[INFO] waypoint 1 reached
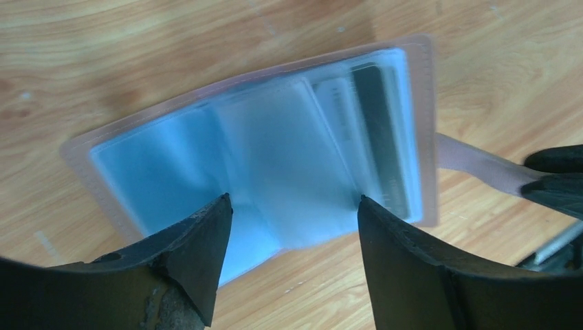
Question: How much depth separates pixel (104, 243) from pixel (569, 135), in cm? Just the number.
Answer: 10.6

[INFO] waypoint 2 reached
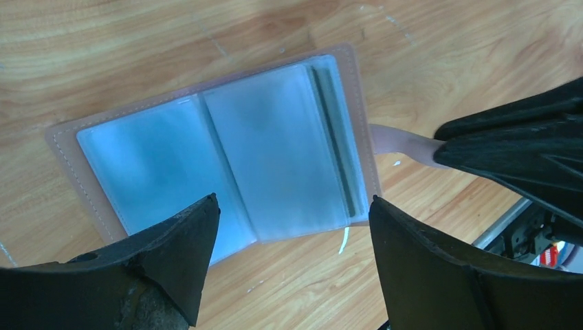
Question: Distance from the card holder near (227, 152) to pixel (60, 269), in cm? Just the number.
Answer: 10.9

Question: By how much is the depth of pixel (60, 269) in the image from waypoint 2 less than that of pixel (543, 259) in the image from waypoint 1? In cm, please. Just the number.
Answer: 23.5

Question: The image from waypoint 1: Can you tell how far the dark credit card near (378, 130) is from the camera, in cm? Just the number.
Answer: 13.1

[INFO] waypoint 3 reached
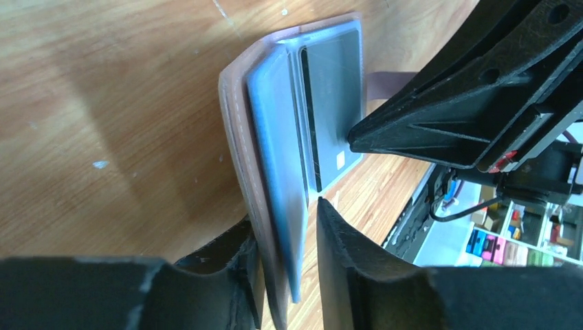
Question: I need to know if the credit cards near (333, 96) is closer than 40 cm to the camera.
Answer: yes

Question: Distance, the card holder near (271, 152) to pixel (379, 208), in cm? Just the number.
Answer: 22.1

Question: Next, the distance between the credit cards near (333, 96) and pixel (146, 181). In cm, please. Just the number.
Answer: 10.9

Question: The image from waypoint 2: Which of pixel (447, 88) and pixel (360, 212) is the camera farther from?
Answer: pixel (447, 88)

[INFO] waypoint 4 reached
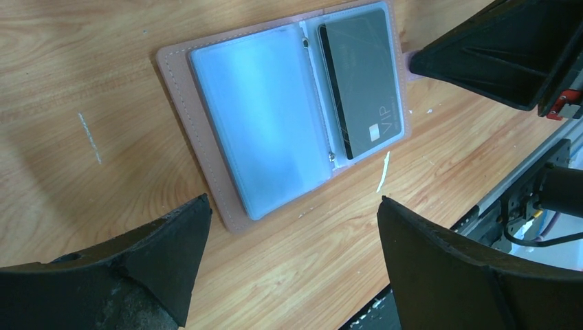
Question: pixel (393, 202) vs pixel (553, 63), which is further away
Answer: pixel (553, 63)

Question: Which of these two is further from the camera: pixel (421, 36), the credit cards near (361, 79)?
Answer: pixel (421, 36)

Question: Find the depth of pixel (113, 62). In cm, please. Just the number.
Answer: 12.7

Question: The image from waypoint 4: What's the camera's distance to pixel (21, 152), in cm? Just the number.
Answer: 11.7

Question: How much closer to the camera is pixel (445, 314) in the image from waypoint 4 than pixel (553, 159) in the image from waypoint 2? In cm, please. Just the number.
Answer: 3.0

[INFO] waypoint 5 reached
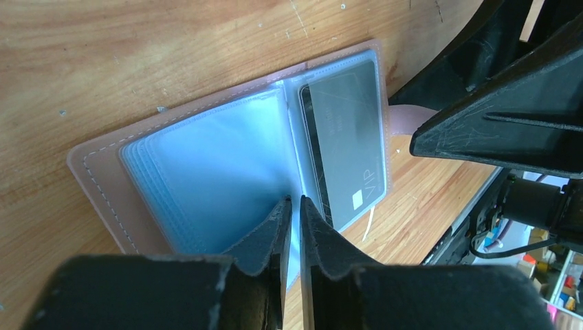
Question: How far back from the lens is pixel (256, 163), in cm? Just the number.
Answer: 13.0

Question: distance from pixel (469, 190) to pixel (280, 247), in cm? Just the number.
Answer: 33.7

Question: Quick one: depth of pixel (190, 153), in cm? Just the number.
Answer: 11.0

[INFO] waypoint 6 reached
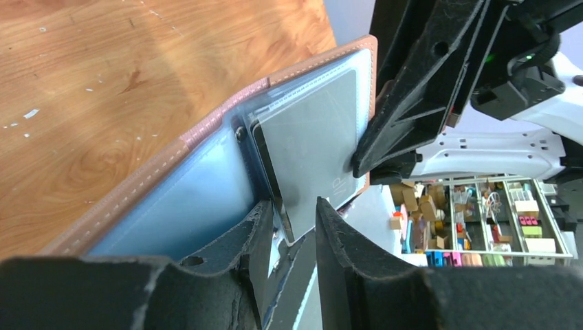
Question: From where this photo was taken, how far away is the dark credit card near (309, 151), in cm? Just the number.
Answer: 13.7

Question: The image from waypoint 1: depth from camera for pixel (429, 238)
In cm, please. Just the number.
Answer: 9.5

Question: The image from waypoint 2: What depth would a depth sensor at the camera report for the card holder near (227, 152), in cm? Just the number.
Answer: 16.2

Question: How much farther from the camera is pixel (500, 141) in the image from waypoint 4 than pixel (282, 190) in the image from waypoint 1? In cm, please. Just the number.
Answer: 19.9

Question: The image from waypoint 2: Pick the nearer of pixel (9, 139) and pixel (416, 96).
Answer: pixel (9, 139)

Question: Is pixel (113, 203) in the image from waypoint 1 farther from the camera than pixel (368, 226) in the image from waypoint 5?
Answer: no

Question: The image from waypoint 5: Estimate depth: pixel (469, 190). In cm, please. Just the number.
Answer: 35.1

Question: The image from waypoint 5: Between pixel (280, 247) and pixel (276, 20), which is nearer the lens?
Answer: pixel (280, 247)

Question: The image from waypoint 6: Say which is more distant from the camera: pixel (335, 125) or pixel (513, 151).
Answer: pixel (513, 151)

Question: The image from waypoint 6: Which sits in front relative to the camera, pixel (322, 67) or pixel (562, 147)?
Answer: pixel (322, 67)

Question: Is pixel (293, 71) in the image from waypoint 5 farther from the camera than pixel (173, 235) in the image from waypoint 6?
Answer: yes

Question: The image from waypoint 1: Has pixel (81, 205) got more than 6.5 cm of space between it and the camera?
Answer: yes

